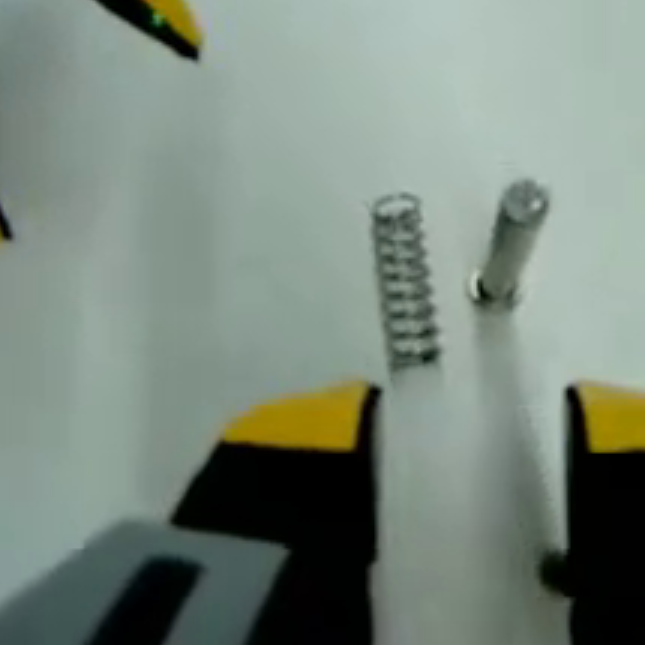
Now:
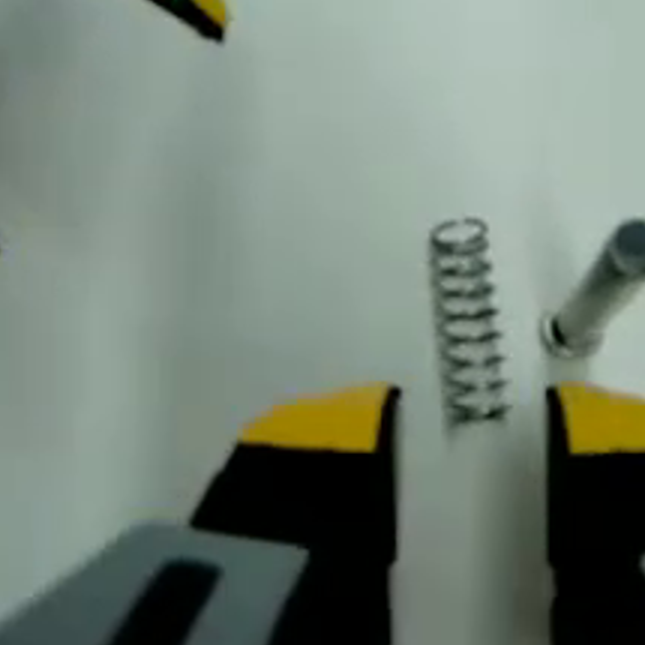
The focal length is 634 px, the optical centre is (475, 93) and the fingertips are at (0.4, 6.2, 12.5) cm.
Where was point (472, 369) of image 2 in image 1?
[407, 319]
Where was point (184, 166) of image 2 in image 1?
[169, 171]
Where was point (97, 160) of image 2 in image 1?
[93, 165]
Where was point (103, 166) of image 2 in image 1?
[98, 170]
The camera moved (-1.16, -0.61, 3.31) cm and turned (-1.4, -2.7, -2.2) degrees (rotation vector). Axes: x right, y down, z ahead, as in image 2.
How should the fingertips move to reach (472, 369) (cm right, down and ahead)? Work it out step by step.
Match in image 1: (407, 319)
Lens distortion: too large to triangulate
Estimated depth ≈ 14.5 cm
Right of the camera ≈ -0.1 cm
Down from the camera ≈ 6.8 cm
From the fingertips = (right, down, depth) − fingertips = (-0.1, 6.8, 14.5) − (0.4, 6.2, 12.5) = (-0.5, 0.6, 2.0) cm
Between the fingers? no
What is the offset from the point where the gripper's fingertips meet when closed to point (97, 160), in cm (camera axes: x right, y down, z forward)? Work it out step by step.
Match in image 1: (93, 165)
Lens distortion: too large to triangulate
Estimated depth ≈ 17.2 cm
Right of the camera ≈ -11.8 cm
Down from the camera ≈ 2.1 cm
From the fingertips = (right, down, depth) − fingertips = (-11.8, 2.1, 17.2) − (0.4, 6.2, 12.5) = (-12.2, -4.1, 4.7) cm
Between the fingers? no
